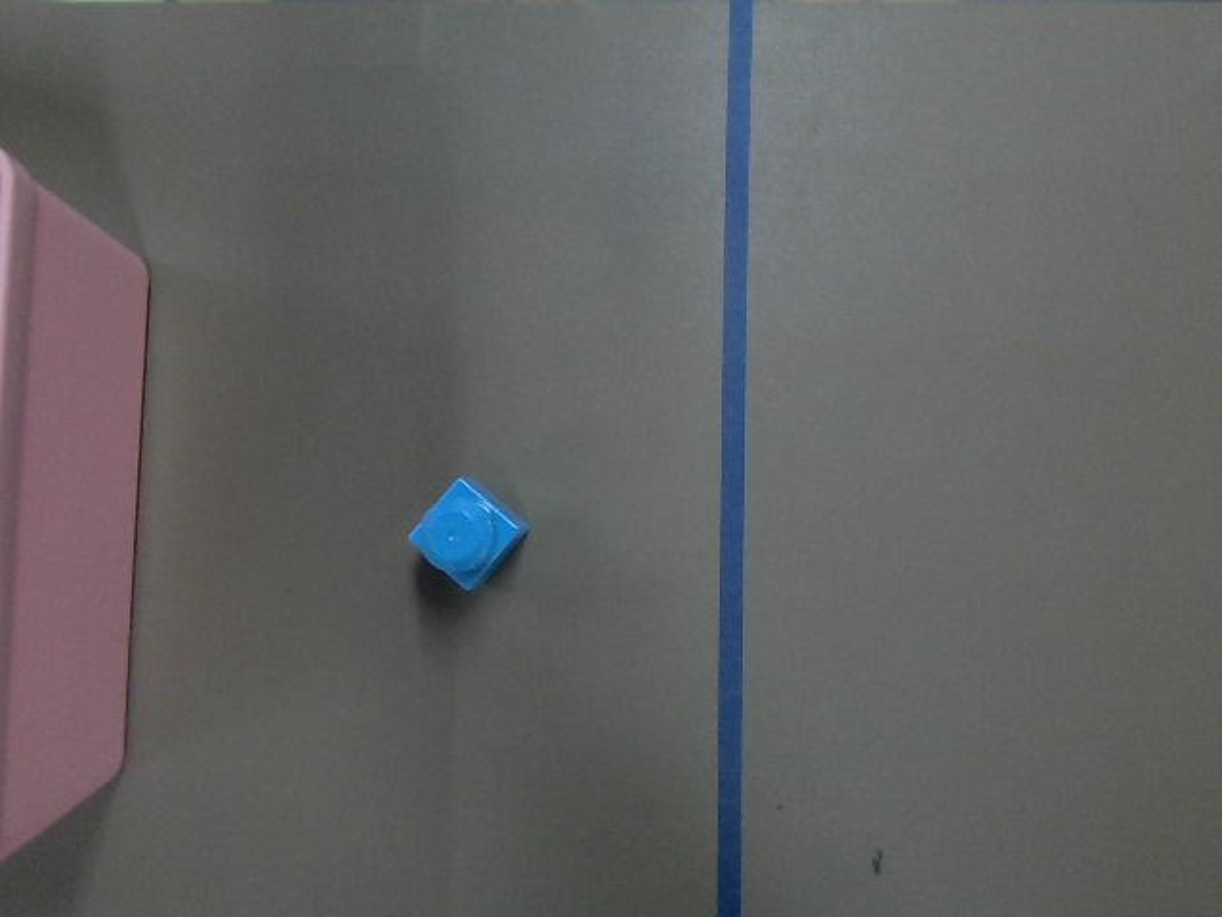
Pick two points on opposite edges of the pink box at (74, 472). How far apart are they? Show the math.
Physical span ≈ 22.0 cm
Endpoints: (74, 213), (74, 807)
Span in pixels = 807 − 213 = 594 px
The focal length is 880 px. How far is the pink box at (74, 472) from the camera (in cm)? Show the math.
Depth = focal length × physical span / span in pixels = 880 × 22.0 / 594 = 32.6 cm
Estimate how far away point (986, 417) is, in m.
0.375
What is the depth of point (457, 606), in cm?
37.2
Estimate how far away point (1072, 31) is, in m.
0.385
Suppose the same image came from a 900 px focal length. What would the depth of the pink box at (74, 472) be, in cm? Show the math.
Depth = focal length × physical span / span in pixels = 900 × 22.0 / 594 = 33.3 cm
